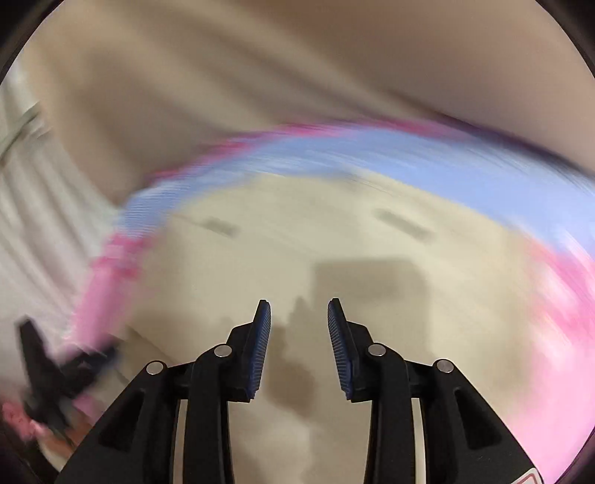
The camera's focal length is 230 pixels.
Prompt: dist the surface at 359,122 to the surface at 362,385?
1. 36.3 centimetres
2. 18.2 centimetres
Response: 1

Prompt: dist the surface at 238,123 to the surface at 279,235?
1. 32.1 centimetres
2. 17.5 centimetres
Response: 1

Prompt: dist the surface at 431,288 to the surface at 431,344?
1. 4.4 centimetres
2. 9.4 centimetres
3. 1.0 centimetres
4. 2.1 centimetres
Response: 1

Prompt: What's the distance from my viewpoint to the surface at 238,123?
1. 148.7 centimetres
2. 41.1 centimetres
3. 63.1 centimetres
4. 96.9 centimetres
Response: 2

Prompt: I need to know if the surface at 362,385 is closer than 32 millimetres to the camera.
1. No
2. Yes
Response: 1

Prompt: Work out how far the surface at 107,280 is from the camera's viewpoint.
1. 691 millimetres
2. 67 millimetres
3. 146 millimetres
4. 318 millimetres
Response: 4

